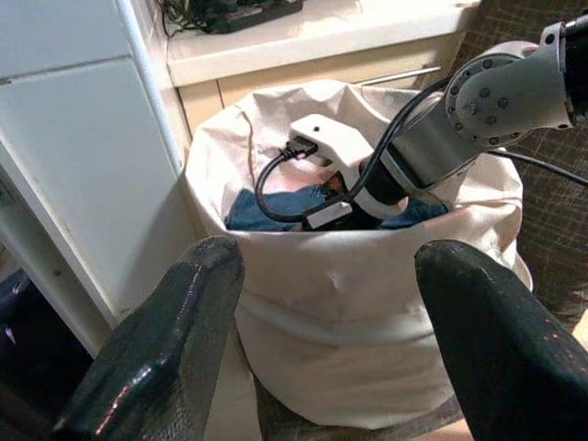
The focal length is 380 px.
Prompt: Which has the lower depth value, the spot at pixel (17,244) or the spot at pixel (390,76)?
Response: The spot at pixel (17,244).

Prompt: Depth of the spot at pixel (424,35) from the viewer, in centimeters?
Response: 64.7 centimetres.

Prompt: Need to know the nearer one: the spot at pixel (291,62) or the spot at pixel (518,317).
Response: The spot at pixel (518,317).

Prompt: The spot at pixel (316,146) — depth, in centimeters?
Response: 33.7 centimetres.

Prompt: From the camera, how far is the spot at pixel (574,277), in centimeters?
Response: 48.8 centimetres.

